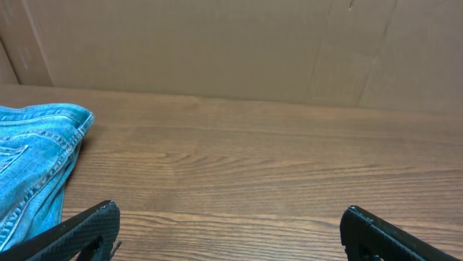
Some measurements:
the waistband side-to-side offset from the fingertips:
0.240 m left
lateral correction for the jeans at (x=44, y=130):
left
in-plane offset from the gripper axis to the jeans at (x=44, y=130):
0.250 m left, 0.063 m down
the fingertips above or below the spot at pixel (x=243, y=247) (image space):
above
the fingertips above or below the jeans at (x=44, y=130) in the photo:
below
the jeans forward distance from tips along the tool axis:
0.207 m
